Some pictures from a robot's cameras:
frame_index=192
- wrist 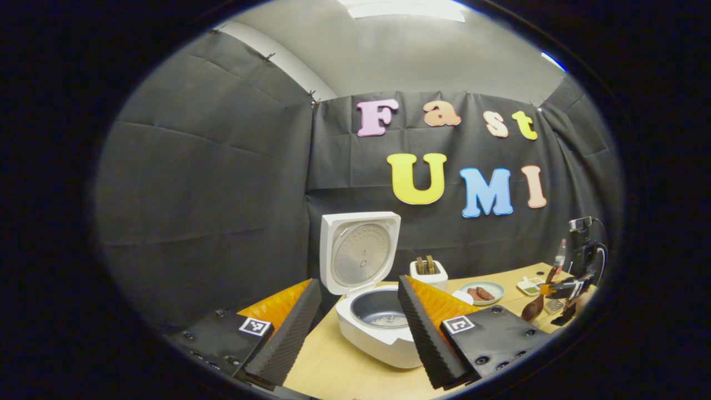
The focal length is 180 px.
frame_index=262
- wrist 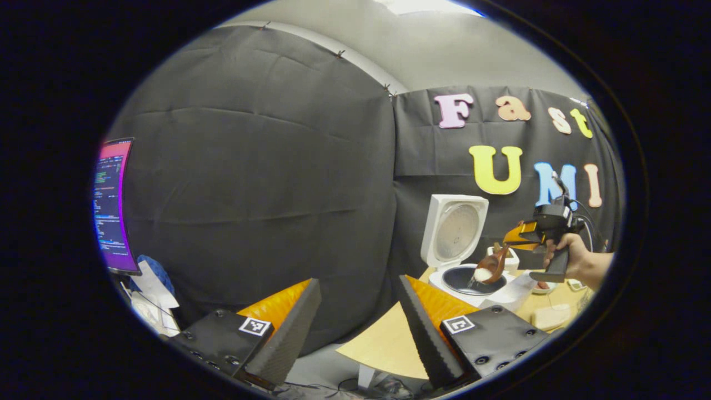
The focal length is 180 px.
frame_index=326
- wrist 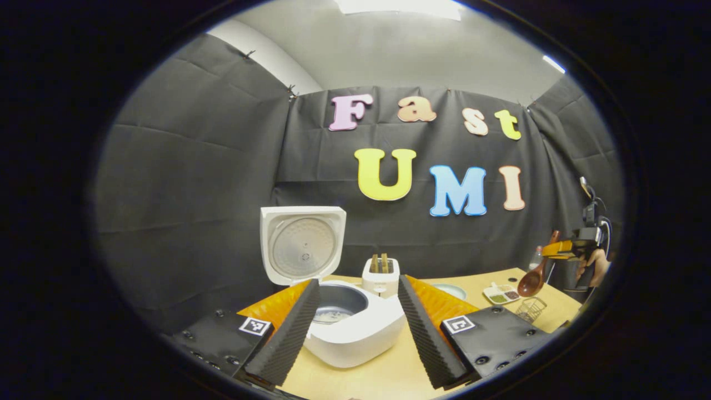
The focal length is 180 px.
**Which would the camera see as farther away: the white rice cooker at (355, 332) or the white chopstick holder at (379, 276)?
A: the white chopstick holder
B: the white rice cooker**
A

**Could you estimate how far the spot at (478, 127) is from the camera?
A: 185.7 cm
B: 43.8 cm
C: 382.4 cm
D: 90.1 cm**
D

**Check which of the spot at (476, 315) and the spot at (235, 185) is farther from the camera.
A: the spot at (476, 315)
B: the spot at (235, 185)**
B

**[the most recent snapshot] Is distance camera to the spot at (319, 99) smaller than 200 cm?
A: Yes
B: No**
A

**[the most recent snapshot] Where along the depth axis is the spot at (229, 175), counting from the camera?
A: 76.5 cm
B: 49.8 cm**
A

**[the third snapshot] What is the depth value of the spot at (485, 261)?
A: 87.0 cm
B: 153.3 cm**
A

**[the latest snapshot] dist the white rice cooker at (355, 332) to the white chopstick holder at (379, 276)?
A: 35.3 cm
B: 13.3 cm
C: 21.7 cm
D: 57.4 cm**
A

